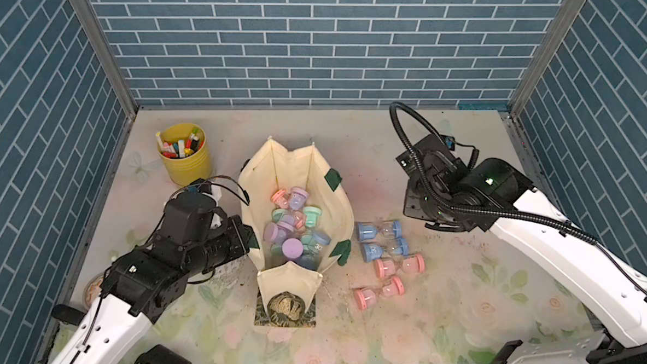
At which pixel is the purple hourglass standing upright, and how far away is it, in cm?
(292, 248), 83.7 cm
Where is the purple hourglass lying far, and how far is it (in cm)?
(299, 195), 94.6 cm
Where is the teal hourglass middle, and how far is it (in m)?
(312, 212), 0.918 m
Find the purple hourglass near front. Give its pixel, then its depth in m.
(272, 231), 0.874 m
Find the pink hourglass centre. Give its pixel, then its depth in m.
(278, 197), 0.961 m
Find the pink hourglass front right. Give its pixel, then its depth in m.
(413, 262), 0.895 m
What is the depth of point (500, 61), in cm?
114.0
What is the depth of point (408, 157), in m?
0.57
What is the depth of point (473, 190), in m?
0.49
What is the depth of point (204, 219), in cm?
56.5
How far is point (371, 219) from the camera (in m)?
1.00
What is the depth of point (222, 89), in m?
1.22
